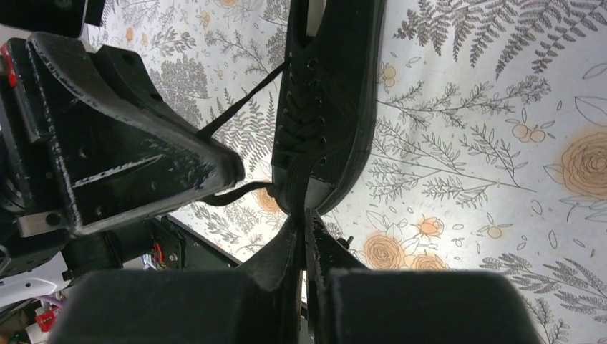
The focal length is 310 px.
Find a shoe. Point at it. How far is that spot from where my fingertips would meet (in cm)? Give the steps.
Where the fingertips would meet: at (304, 213), depth ≈ 14.9 cm
Shoe: at (327, 86), depth ≈ 24.2 cm
Forward = object depth - fingertip depth = 24.2 - 14.9 = 9.3 cm
Right of the fingertips ≈ 1.7 cm
Down from the fingertips ≈ -8.8 cm
Total distance = √(forward² + right² + down²) = √(9.3² + 1.7² + (-8.8)²) = 12.9 cm
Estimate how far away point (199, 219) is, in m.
0.467
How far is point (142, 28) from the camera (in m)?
0.452
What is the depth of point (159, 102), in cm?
17.1
